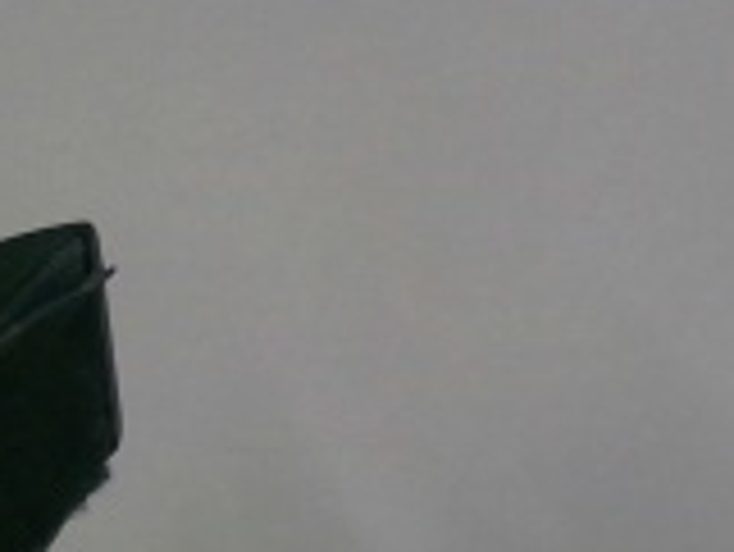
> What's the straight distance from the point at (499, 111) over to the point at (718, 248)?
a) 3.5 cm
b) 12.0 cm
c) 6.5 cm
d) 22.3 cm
c
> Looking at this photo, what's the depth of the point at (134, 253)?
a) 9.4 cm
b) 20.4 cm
b
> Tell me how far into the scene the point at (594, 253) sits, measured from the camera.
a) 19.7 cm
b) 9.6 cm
a
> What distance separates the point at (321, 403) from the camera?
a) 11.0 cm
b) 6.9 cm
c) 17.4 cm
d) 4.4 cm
c
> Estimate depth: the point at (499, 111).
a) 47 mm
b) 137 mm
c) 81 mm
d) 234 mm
d
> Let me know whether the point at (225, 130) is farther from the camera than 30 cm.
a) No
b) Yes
a
